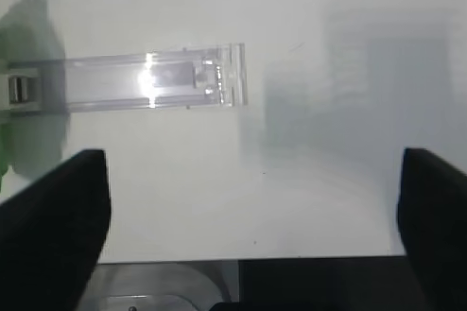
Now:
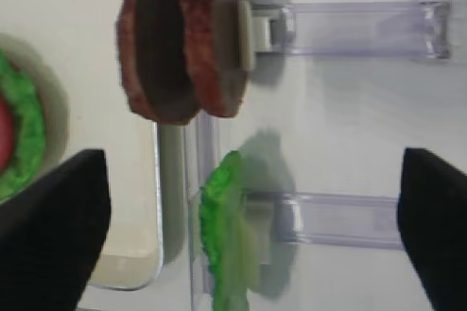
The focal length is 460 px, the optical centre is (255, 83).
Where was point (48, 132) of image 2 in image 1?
out of view
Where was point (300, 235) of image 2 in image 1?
[71, 106]
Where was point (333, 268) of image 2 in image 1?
[108, 140]
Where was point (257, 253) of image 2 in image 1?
out of view
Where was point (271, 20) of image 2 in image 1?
out of view
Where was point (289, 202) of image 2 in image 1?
[59, 71]
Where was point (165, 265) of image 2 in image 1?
out of view
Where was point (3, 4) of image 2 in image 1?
out of view
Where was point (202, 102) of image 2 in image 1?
out of view
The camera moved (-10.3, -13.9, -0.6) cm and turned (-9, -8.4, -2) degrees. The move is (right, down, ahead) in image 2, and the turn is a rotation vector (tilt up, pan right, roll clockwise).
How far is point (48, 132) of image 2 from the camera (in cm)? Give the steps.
Same point in image 1: out of view, so can't triangulate
Depth ≈ 33.1 cm
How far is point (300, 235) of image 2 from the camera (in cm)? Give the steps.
Same point in image 1: (71, 106)
Lens distortion: small
With the camera's turn undone = (71, 106) rotated by (9, 8.4, 2) degrees = (145, 29)
Disparity in y = 29 - 235 = -206 px
Pixels from centre = 29 - 83 = -54 px
Depth = (focal length * move down - pixels from centre * move ahead) / disparity = (460 * (-13.9) - (-54) * (-0.6)) / (-206) = (-6394 - 32.4) / (-206) = -6426.4 / (-206) = 31.2 cm
